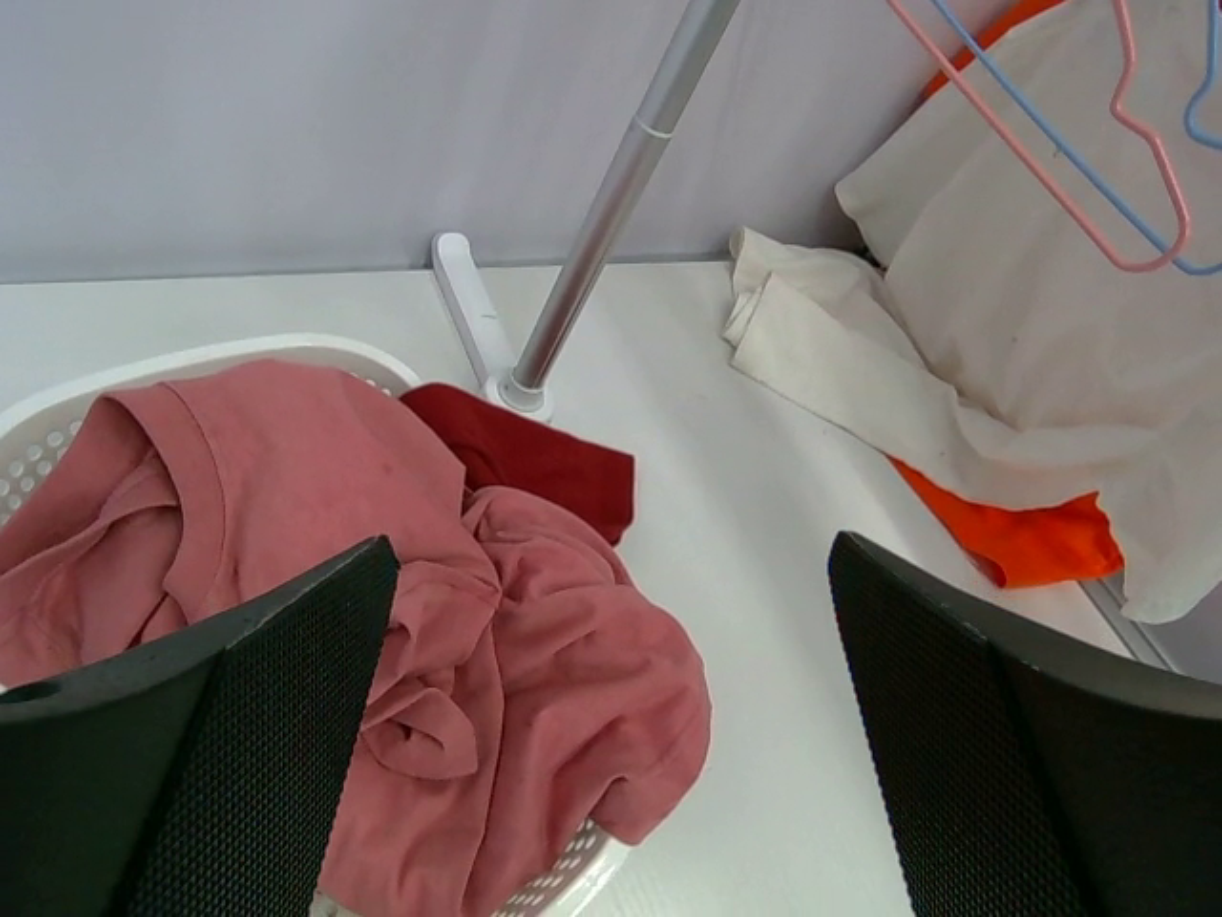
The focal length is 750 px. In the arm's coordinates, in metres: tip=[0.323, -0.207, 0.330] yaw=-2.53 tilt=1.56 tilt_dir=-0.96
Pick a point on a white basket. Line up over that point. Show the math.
White basket: pixel (41, 425)
Going straight down, the gripper lands at: (448, 836)
Gap right in the image ≈ -0.233 m
Gap up in the image ≈ 0.172 m
Image right, in the arm's axes = (cos(yaw), sin(yaw)) = (cos(-2.53), sin(-2.53)) = (-0.819, -0.574)
Image up, in the arm's axes = (-sin(yaw), cos(yaw)) = (0.574, -0.819)
Move = gap right * image right + gap up * image up = -0.233 * (-0.819, -0.574) + 0.172 * (0.574, -0.819) = (0.290, -0.007) m
Target = tip + move = (0.323, -0.207) + (0.290, -0.007) = (0.613, -0.214) m
Length of the move = sqrt(0.290^2 + (-0.007)^2) = 0.290 m
Already lined up (within 0.02 m)? 0.290 >= 0.02, so no
